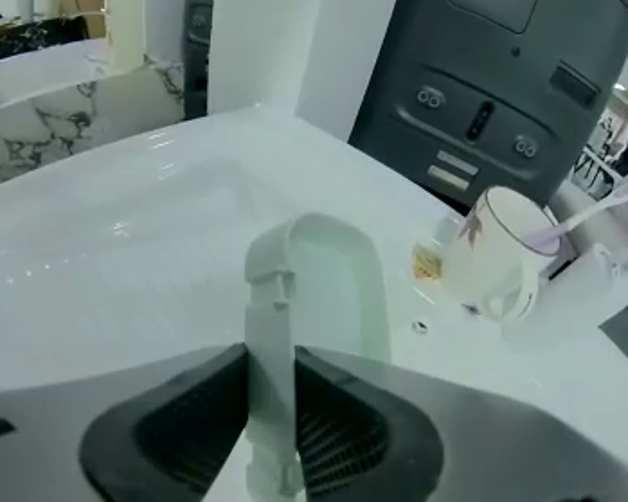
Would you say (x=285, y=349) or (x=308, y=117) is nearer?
(x=285, y=349)

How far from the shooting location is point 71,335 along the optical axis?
15.8 centimetres

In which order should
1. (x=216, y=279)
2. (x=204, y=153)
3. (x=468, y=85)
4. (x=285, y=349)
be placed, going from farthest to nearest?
(x=468, y=85)
(x=204, y=153)
(x=216, y=279)
(x=285, y=349)

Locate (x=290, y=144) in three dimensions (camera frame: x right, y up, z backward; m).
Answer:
(-0.028, 0.138, -0.333)

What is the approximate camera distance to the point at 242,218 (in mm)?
310

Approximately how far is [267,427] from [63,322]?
18.2 centimetres

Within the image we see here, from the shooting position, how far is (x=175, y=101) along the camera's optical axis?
0.475 metres

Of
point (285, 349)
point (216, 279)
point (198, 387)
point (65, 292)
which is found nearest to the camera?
point (198, 387)

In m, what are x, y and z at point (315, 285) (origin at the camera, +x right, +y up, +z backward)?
(0.001, -0.018, -0.144)

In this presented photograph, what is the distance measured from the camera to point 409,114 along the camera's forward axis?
536 mm

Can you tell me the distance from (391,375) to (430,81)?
58.3 centimetres

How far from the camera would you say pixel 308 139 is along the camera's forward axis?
0.336 metres

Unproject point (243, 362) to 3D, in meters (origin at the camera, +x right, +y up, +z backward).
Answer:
(-0.027, -0.046, -0.105)

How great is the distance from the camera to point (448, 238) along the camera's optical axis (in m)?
0.282

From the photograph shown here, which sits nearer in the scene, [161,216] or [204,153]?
[161,216]

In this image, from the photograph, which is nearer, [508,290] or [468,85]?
[508,290]

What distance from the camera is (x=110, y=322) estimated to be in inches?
7.05

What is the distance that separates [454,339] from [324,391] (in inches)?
8.32

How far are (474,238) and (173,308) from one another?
0.255 m

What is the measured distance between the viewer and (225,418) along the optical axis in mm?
94

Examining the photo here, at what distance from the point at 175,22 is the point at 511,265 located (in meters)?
1.312

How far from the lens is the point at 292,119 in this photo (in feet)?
1.156

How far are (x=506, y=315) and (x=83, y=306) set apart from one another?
362mm
